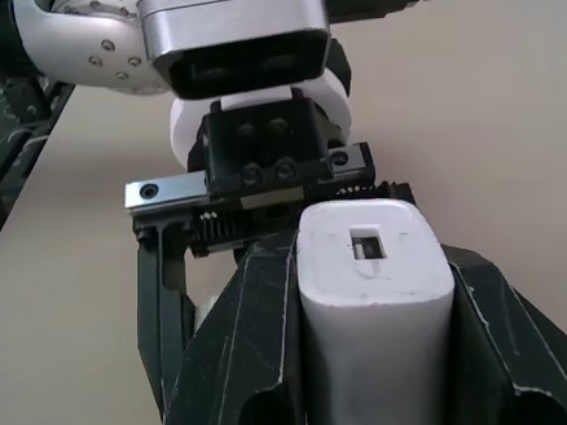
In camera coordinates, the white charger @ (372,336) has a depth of 68 millimeters.
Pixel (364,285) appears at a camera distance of 70 millimeters.
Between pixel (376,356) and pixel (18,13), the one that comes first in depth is pixel (376,356).
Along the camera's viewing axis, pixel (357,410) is 73 millimeters out.
